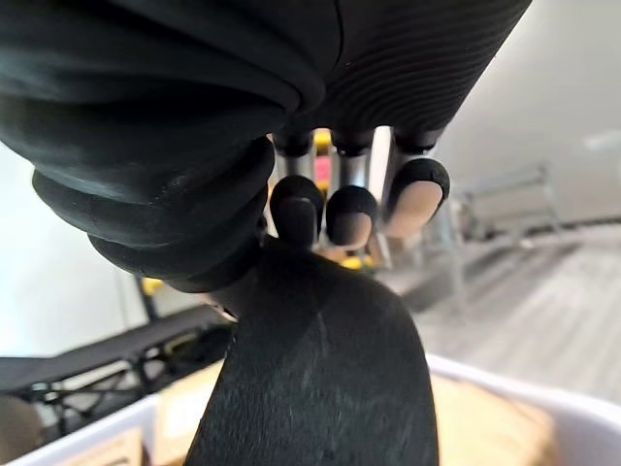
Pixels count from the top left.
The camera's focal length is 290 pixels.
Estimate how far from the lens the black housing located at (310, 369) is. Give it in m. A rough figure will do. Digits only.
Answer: 0.07
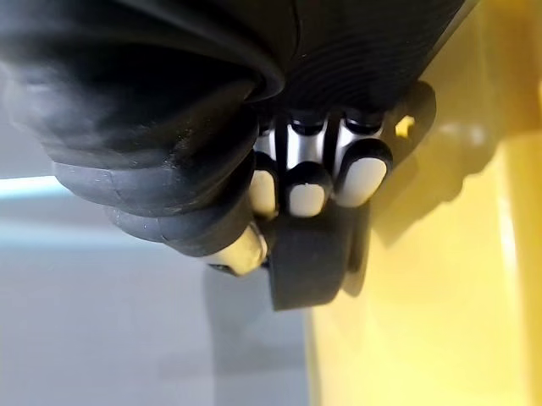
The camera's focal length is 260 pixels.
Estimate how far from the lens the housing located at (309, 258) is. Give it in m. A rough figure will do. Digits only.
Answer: 0.16
